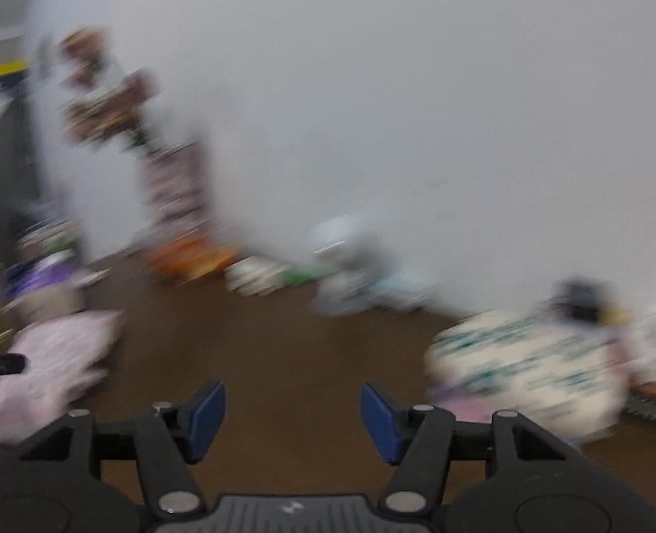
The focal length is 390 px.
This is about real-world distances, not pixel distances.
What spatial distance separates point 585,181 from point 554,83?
4.48 inches

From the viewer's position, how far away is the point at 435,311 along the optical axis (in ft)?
1.670

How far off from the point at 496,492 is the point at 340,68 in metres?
0.566

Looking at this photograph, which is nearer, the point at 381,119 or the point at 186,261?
the point at 381,119

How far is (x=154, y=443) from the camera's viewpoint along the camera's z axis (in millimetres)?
70

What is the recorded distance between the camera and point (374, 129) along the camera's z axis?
0.519m

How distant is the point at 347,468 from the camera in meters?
0.275

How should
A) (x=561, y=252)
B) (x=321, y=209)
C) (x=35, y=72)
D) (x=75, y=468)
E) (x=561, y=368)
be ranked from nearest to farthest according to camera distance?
1. (x=75, y=468)
2. (x=561, y=368)
3. (x=561, y=252)
4. (x=321, y=209)
5. (x=35, y=72)

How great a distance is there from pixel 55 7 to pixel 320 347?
2.119 m

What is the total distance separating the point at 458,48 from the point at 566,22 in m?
0.143

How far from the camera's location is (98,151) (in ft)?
4.039

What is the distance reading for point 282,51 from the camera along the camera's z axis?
22.32 inches

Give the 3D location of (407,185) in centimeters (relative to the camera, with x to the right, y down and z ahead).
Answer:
(11.0, -11.1, 51.7)

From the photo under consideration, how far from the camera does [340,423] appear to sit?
12.81 inches

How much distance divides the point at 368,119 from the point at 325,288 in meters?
0.260

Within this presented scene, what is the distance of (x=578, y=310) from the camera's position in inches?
13.73

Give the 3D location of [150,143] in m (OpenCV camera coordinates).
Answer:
(-0.375, -0.272, 0.739)

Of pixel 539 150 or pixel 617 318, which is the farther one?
pixel 539 150

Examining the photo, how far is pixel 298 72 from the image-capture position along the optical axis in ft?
1.848

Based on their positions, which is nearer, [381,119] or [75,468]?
[75,468]

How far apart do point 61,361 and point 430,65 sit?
1.881ft

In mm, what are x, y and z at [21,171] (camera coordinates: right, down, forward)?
(-2060, -706, 1968)

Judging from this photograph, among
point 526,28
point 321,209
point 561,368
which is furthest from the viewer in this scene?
point 321,209
